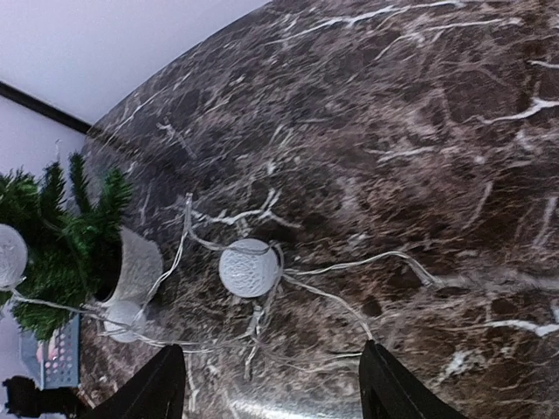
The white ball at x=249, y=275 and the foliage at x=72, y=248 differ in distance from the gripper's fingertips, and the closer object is the white ball.
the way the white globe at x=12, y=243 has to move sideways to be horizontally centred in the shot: right.
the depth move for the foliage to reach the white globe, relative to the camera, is closer
